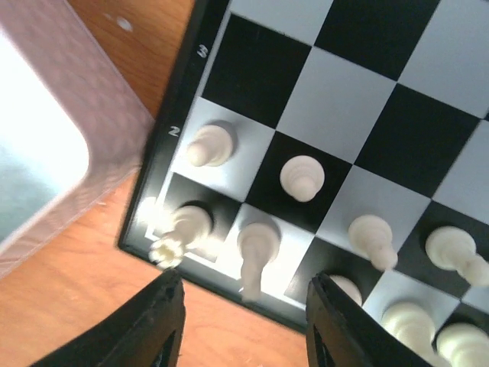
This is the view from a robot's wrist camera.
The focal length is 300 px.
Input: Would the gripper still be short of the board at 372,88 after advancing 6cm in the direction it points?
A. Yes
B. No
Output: B
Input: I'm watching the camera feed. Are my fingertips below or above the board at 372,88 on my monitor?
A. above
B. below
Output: B
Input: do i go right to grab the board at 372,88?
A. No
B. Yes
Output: B
